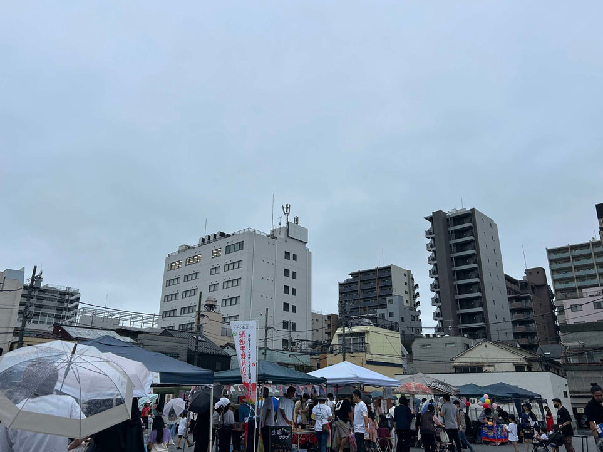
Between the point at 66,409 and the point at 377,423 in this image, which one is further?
the point at 377,423

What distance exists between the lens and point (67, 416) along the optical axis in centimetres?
399

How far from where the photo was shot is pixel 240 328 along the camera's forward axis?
36.0 ft

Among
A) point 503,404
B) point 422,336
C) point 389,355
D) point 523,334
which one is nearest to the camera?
point 503,404

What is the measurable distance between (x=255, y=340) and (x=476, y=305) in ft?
200

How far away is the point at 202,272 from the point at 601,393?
61.9 meters

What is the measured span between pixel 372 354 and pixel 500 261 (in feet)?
119

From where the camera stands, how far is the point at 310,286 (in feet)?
223

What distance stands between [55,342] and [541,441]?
11697 millimetres

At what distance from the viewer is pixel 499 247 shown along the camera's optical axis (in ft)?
240

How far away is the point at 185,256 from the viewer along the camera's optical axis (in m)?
71.4

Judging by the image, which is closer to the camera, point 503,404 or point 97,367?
point 97,367

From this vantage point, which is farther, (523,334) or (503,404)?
(523,334)

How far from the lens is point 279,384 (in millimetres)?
11820

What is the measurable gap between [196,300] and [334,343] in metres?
24.7

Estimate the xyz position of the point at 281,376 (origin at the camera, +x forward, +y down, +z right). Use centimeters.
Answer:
(1176, 400, -53)

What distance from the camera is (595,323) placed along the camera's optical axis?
46.9 meters

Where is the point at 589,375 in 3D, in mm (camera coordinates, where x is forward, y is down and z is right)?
(41852, 13989, 26937)

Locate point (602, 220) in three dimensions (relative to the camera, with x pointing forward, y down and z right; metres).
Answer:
(57.92, -0.67, 39.13)

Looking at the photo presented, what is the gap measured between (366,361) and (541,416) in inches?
794

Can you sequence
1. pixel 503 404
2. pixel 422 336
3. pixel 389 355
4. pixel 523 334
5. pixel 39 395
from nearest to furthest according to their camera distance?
1. pixel 39 395
2. pixel 503 404
3. pixel 389 355
4. pixel 422 336
5. pixel 523 334

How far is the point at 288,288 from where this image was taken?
2546 inches

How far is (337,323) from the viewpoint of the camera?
64.2m
